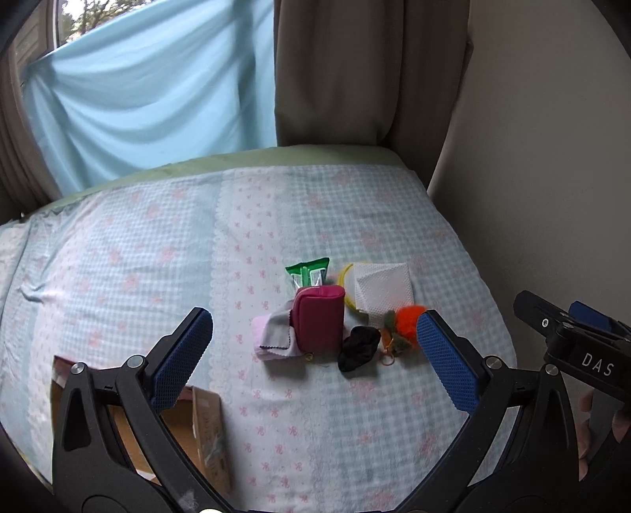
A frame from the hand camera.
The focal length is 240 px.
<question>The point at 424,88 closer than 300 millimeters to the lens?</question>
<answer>No</answer>
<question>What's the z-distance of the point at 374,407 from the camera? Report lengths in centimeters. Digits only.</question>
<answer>29.8</answer>
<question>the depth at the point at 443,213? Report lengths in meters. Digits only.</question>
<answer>0.792</answer>
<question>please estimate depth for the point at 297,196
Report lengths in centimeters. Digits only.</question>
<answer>57.6</answer>
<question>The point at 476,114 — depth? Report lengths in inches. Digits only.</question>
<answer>20.7</answer>
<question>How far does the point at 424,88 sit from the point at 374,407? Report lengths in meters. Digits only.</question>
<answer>0.819</answer>
